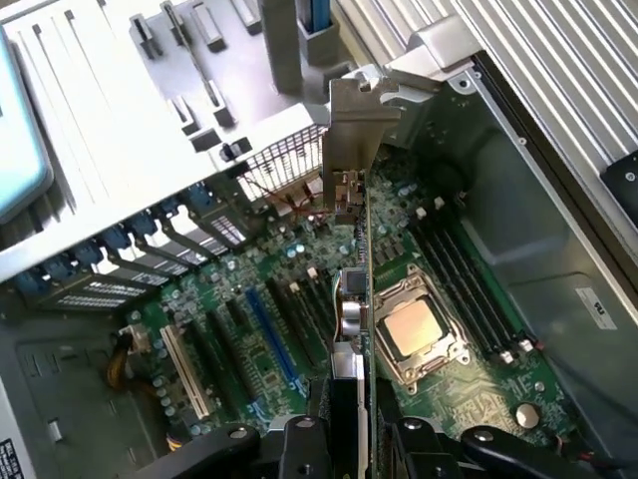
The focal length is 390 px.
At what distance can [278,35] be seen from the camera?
0.338 metres

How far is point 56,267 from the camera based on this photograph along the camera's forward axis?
25.1 cm

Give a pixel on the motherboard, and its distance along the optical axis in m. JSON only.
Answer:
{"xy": [250, 360], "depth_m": 0.358}

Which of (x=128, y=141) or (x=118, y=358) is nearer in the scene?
(x=118, y=358)

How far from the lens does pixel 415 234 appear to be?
0.375 metres

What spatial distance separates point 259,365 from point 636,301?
0.923ft

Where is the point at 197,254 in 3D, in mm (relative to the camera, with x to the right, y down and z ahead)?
(-106, 10, 346)

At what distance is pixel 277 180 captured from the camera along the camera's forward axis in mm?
332

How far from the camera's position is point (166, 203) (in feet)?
0.852

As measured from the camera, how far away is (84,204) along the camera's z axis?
404 millimetres

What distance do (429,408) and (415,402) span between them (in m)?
0.013

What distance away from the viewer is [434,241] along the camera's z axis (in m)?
0.373

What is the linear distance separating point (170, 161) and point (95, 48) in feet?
0.584

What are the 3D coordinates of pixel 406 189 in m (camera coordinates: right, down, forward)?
(0.085, -0.053, 0.379)

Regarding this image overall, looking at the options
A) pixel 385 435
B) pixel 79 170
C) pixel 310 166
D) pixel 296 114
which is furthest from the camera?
pixel 79 170

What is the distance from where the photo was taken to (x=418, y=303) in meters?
0.356

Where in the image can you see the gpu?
(349, 293)

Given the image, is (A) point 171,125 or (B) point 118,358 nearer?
(B) point 118,358

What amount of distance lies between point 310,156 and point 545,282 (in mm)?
205
